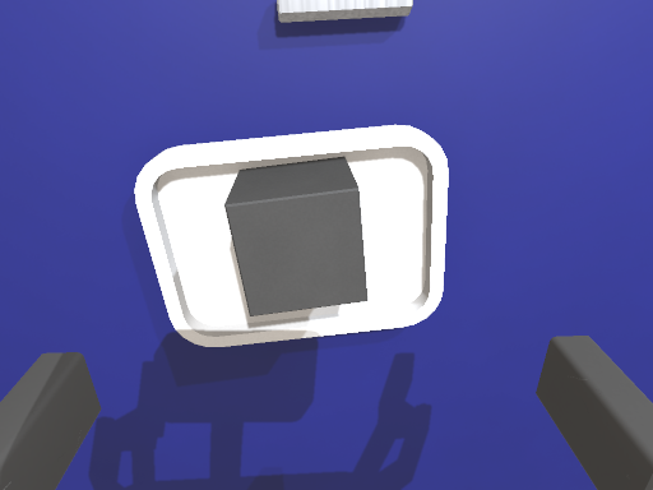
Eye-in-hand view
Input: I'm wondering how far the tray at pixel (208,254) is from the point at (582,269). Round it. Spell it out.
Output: Sixteen centimetres.
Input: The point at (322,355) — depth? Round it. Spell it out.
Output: Nineteen centimetres.
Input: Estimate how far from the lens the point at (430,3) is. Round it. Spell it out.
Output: Fourteen centimetres.
